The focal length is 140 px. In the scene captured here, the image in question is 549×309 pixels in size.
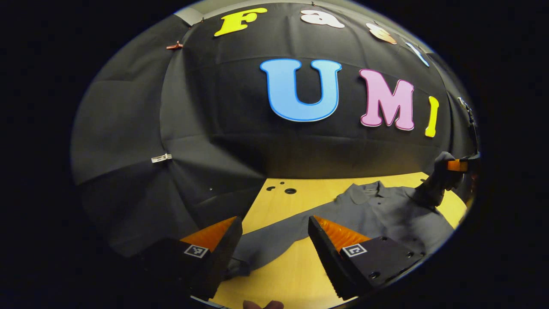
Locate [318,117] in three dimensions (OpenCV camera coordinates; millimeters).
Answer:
(185, -190, 519)

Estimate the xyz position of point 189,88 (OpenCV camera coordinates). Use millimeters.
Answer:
(-403, -382, 489)

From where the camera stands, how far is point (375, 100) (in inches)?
16.99

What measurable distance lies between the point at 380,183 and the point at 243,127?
73.0 centimetres

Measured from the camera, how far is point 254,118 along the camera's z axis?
1.831ft

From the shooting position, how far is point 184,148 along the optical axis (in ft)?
1.763

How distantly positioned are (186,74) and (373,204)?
3.537ft

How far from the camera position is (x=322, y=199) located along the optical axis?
1.667ft

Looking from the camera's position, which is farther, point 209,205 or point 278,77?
point 209,205

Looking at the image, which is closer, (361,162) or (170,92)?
(170,92)

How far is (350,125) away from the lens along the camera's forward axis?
1.706 ft

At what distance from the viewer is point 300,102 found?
0.502 m

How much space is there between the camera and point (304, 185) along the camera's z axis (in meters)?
0.638

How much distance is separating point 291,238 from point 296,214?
0.116m

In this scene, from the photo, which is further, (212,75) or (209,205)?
(209,205)

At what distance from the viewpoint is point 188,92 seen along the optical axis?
495 millimetres

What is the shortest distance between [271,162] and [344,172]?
38.4 cm

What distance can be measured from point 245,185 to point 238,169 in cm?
10.5

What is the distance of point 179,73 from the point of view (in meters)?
0.436

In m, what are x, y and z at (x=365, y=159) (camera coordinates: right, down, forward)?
(0.463, 0.007, 0.582)

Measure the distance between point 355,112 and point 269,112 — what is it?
375 mm
